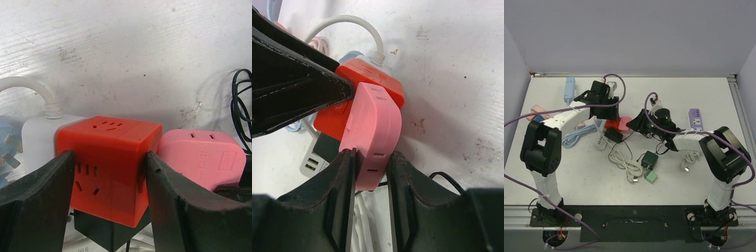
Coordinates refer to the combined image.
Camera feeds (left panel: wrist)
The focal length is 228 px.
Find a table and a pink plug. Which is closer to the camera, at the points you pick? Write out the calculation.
Table: at (158, 52), depth ≈ 21.8 cm
Pink plug: at (200, 157), depth ≈ 14.4 cm
Compare the depths: 14.4 < 21.8
Answer: pink plug
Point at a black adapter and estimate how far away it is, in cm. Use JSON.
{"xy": [105, 236], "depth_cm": 16.8}
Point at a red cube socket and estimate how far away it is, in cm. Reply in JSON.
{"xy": [105, 139], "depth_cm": 13.9}
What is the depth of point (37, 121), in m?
0.18
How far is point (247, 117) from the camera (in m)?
0.26
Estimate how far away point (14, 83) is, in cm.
19.0
